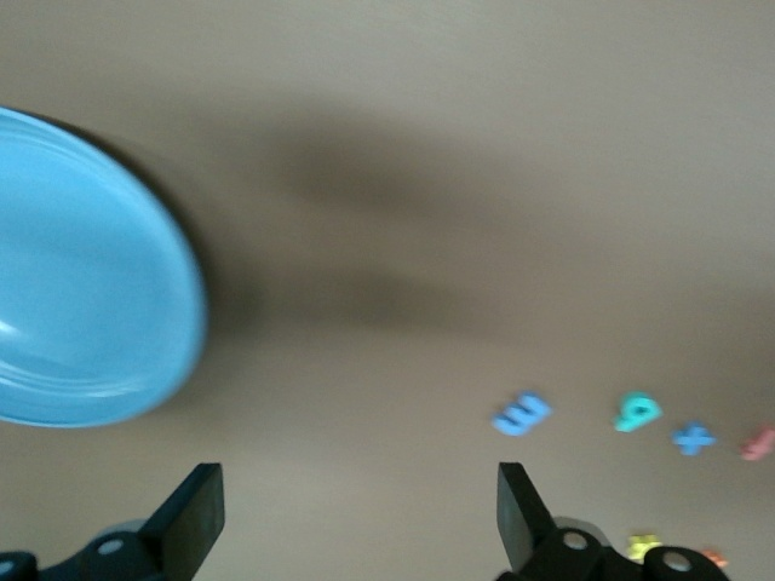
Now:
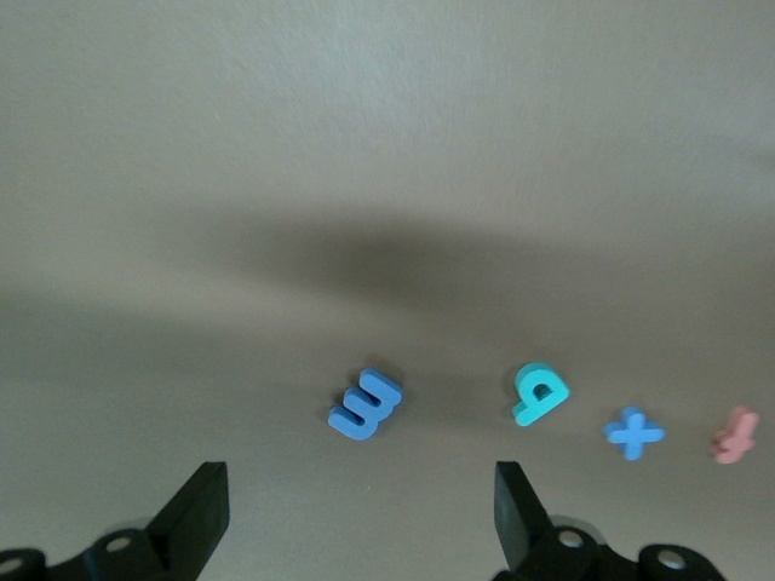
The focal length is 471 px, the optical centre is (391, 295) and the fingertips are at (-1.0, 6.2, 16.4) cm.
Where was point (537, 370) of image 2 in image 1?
[637, 397]
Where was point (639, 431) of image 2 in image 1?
[697, 438]
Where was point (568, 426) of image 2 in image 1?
[652, 434]
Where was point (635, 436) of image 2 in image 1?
[693, 440]
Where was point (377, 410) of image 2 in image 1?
[530, 419]
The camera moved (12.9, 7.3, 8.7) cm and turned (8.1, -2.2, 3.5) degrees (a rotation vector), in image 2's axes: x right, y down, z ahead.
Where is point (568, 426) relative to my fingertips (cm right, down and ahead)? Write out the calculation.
In image 1: (652, 434)
Lens distortion: small
Corrected for the turn = (652, 434) rotated by (-8.1, 2.2, -3.5) degrees = (702, 496)
Disparity in x = 702 - 568 = 134 px
Pixels from centre = 702 - 391 = 311 px
Depth = (focal length · move right - pixels from centre · move ahead) / disparity = (471 · 12.9 - 311 · 8.7) / 134 = (6075.9 - 2705.7) / 134 = 3370.2 / 134 = 25.2 cm
Right of the camera = (x - centre x) · depth / focal length = (568 - 391) · 25.2 / 471 = 9.5 cm
Down from the camera = (y - centre y) · depth / focal length = (426 - 295) · 25.2 / 471 = 7.0 cm
From the fingertips = (right, down, depth) - fingertips = (9.5, 7.0, 25.2) - (-1.0, 6.2, 16.4) = (10.5, 0.8, 8.8) cm
Between the fingers? no
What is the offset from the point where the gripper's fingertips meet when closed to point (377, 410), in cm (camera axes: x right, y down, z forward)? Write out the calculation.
In image 1: (530, 419)
Lens distortion: small
Corrected for the turn = (530, 419) rotated by (-8.1, 2.2, -3.5) degrees = (567, 486)
Disparity in x = 567 - 377 = 190 px
Pixels from centre = 567 - 391 = 176 px
Depth = (focal length · move right - pixels from centre · move ahead) / disparity = (471 · 12.9 - 176 · 8.7) / 190 = (6075.9 - 1531.2) / 190 = 4544.7 / 190 = 23.9 cm
Right of the camera = (x - centre x) · depth / focal length = (377 - 391) · 23.9 / 471 = -0.7 cm
Down from the camera = (y - centre y) · depth / focal length = (410 - 295) · 23.9 / 471 = 5.8 cm
From the fingertips = (right, down, depth) - fingertips = (-0.7, 5.8, 23.9) - (-1.0, 6.2, 16.4) = (0.3, -0.4, 7.5) cm
Between the fingers? no
